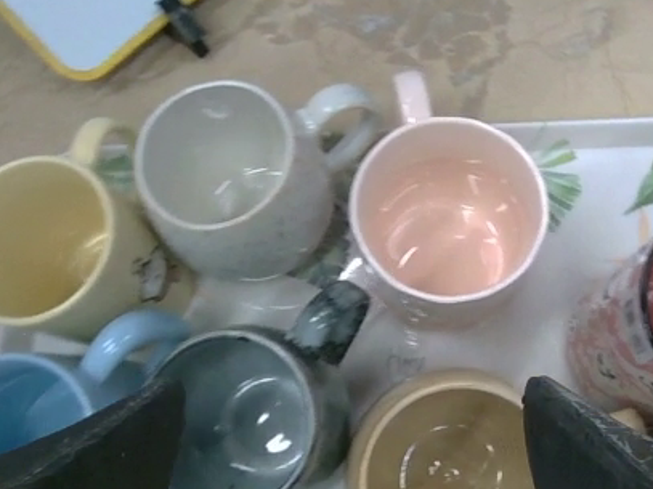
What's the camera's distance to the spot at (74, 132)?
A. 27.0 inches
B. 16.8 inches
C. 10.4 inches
B.

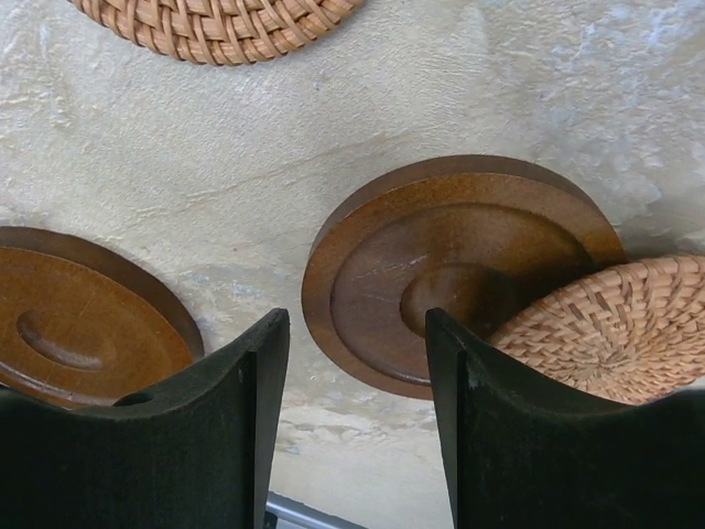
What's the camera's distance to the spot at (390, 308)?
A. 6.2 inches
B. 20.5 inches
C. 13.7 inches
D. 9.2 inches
A.

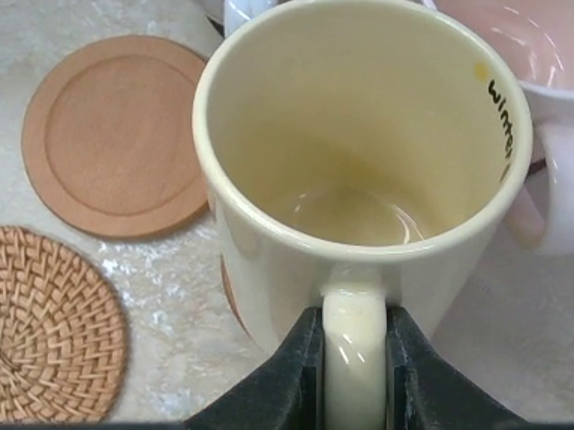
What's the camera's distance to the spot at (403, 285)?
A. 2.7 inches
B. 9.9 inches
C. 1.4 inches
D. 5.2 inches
D.

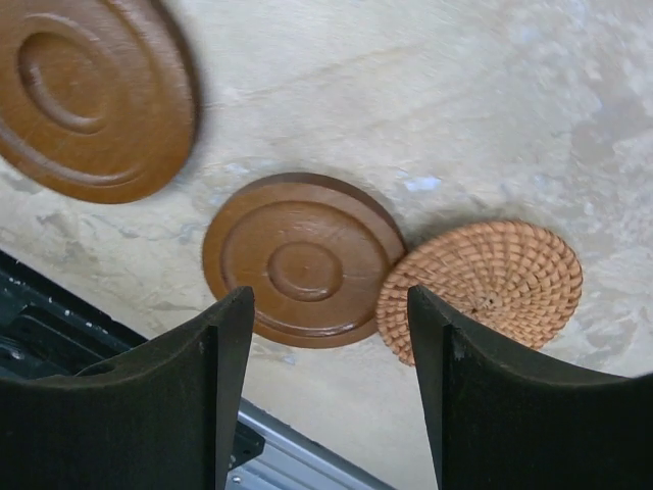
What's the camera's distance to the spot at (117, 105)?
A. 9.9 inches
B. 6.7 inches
B.

